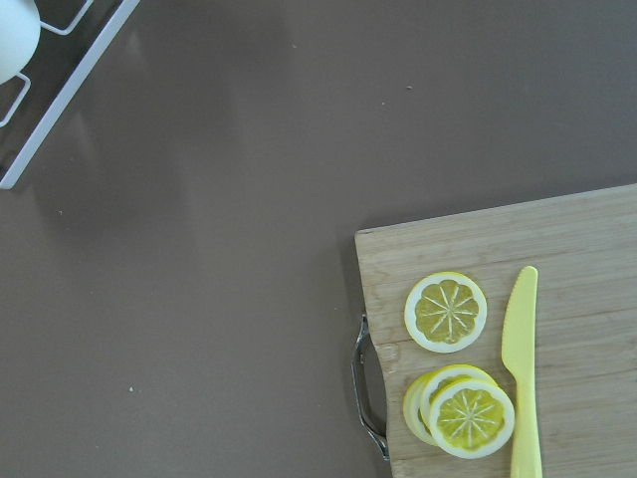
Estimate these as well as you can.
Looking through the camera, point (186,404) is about 357 millimeters away.
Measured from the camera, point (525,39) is 322 millimeters away.
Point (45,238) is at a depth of 358 millimeters.
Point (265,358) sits 351 millimeters from the camera.
